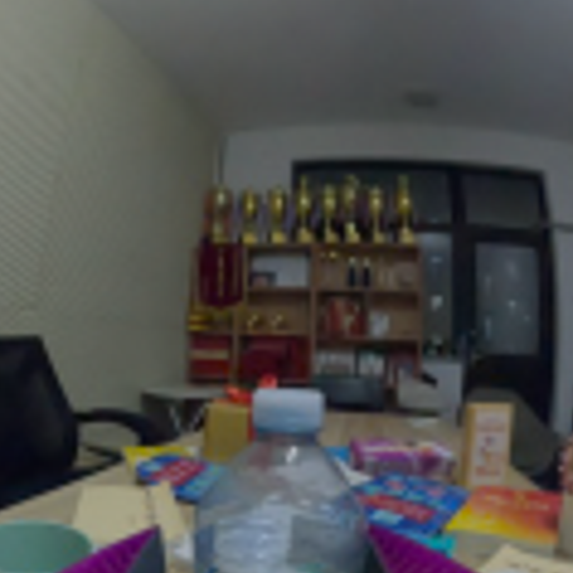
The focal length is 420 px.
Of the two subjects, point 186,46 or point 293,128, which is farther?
point 293,128

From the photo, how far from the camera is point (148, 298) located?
2795 millimetres

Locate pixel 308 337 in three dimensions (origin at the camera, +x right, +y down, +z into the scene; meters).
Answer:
(0.168, 0.383, 3.226)

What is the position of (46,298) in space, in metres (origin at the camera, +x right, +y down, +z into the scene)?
(-1.187, 0.016, 1.875)

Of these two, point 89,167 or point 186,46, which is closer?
point 89,167

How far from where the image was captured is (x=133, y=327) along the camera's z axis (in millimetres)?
2615

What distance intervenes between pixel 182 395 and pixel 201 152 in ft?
6.788

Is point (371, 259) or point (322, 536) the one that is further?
point (371, 259)

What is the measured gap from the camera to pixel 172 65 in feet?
8.952

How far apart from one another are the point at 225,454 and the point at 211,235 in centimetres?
290.4

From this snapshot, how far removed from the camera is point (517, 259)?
324.8 cm

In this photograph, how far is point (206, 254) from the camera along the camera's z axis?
3.433m

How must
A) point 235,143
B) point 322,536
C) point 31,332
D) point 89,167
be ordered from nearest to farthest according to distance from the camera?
point 322,536 < point 31,332 < point 89,167 < point 235,143

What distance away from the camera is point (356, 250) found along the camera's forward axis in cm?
321.1

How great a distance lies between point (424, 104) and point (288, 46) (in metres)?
1.259

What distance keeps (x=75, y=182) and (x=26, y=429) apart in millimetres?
1384

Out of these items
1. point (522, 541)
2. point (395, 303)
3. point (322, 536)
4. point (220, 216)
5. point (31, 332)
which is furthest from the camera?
point (220, 216)

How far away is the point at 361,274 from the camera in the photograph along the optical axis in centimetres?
318.8

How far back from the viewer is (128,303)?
2572mm

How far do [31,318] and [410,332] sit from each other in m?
2.552

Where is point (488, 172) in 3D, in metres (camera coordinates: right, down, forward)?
(1.786, -1.090, 3.396)

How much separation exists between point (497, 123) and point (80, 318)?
3602mm

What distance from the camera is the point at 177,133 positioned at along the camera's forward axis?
10.083 ft
